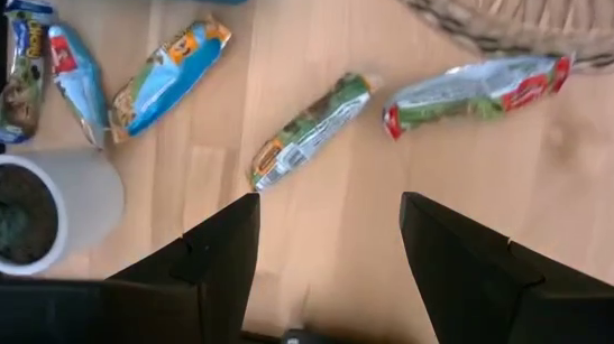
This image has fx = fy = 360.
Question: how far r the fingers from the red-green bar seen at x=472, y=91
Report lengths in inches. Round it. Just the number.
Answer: 8

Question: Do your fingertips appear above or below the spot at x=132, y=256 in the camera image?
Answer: Above.

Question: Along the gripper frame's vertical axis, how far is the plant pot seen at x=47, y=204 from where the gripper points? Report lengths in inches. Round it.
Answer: down by 3

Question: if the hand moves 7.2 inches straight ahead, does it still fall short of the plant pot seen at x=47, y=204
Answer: No.

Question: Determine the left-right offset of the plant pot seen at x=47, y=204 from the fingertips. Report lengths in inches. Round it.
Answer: left by 7

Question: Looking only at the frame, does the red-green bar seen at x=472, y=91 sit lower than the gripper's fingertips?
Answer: No.

